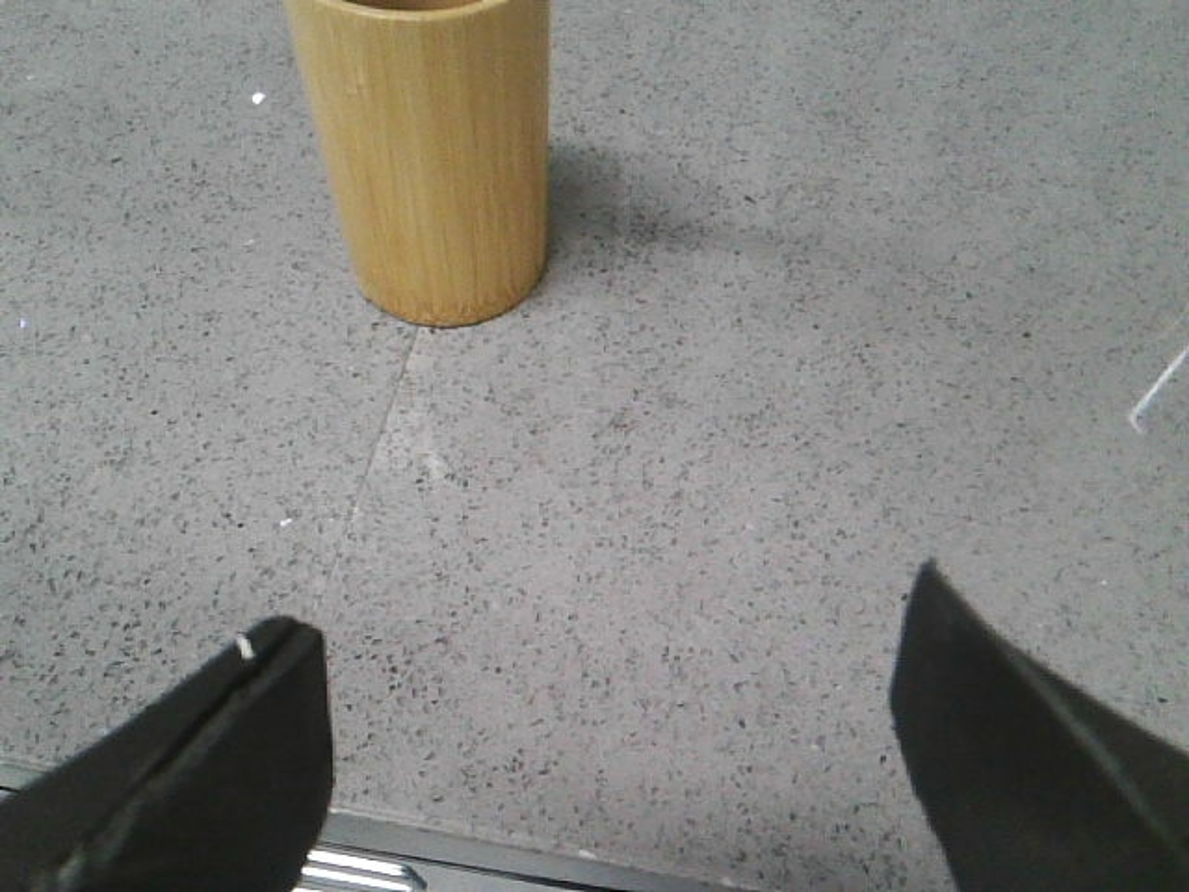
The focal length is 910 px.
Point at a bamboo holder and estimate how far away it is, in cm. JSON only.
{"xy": [428, 91], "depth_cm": 26.9}
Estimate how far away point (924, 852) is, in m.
0.258
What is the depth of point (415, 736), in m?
0.271
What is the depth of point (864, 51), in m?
0.468
